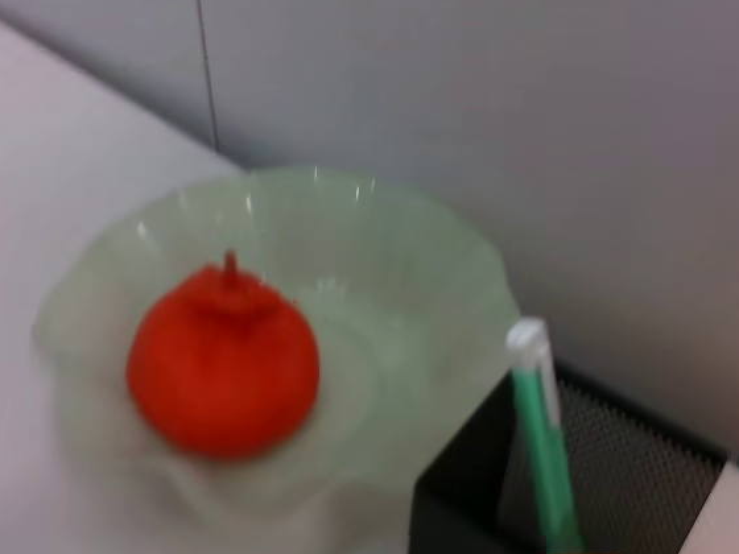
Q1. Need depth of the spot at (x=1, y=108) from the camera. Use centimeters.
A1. ~58.5 cm

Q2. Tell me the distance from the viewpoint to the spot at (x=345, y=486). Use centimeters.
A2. ~35.9 cm

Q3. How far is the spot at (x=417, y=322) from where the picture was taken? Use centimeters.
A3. ~41.9 cm

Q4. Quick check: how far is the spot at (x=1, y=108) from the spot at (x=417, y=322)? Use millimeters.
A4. ~364 mm

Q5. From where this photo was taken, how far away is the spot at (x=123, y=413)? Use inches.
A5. ~13.9 in

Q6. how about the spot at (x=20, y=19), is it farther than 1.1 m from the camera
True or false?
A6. False

